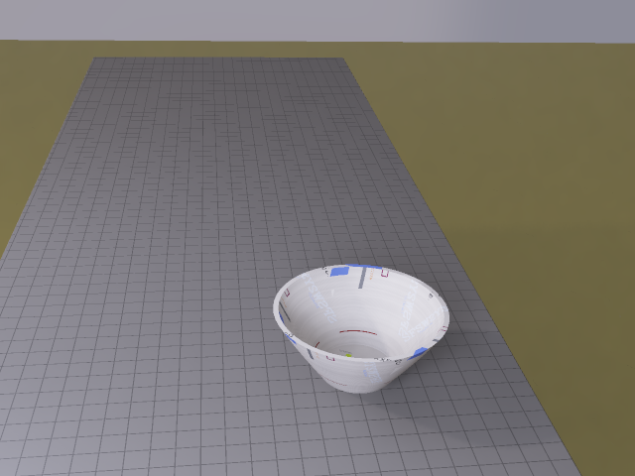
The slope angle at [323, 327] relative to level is 56 degrees.
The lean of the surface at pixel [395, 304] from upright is 33 degrees.
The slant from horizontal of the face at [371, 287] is 58 degrees.
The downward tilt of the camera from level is 28 degrees.
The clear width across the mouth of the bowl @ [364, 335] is 14.2 cm.
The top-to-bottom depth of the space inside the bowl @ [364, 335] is 6.1 cm.
